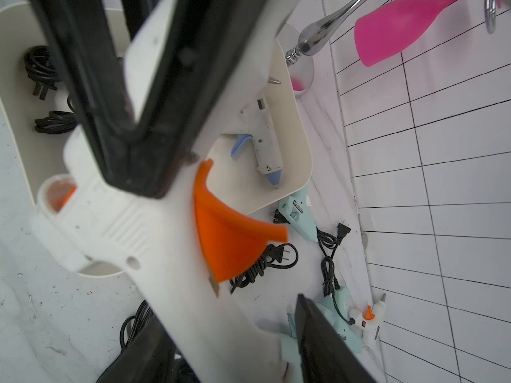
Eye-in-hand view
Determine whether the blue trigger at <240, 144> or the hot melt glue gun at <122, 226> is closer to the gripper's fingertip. the hot melt glue gun
